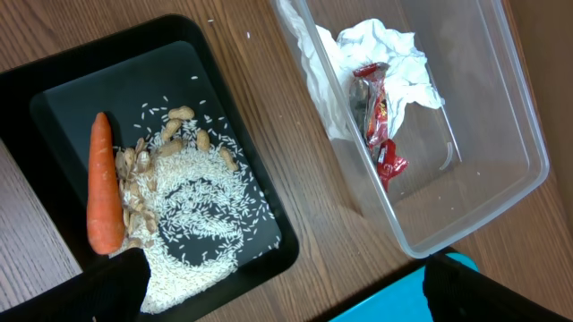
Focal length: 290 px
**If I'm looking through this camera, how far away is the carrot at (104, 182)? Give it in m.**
around 0.270 metres

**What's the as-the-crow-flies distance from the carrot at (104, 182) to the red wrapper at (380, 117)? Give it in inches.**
around 10.9 inches

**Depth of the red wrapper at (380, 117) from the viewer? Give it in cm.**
around 29.9 centimetres

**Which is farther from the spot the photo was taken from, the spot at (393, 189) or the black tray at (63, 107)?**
the spot at (393, 189)

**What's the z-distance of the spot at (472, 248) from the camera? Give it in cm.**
around 40.7 centimetres

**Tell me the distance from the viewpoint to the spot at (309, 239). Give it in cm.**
around 34.7 centimetres

